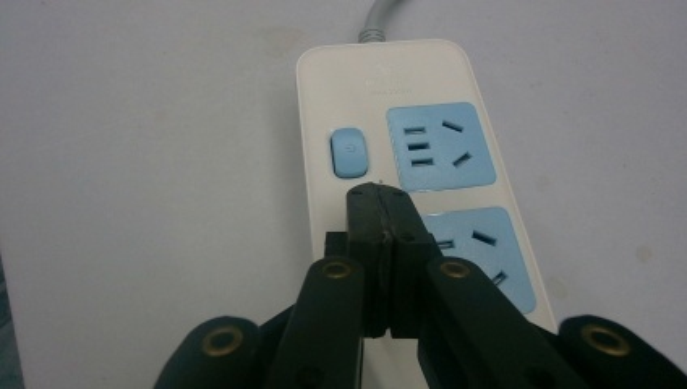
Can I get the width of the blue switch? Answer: 0.5 inches.
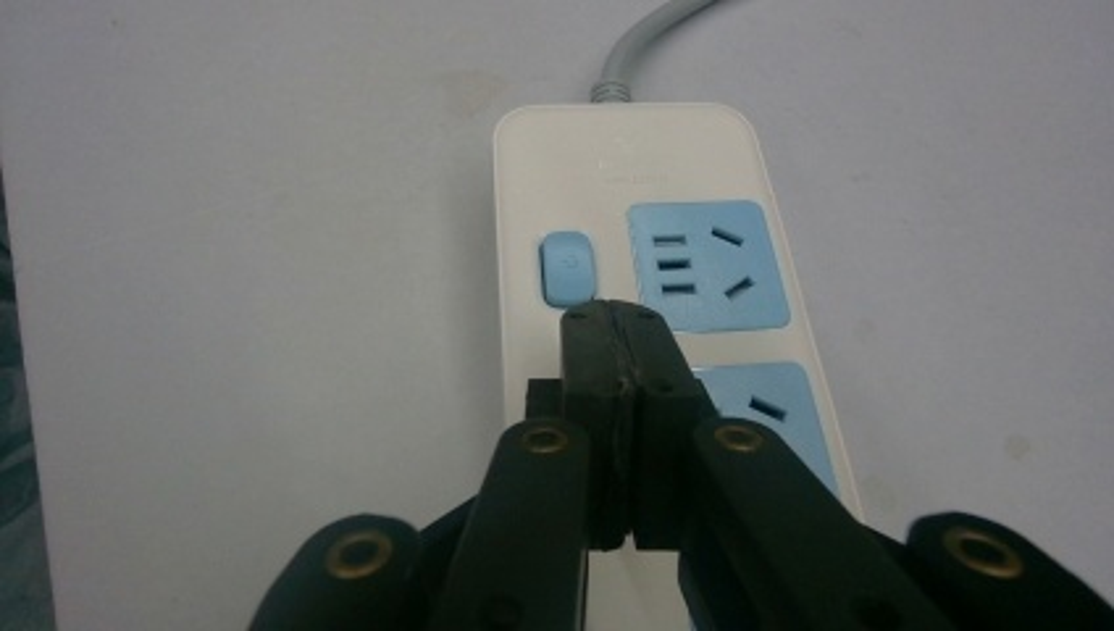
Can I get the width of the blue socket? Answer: 1.3 inches.
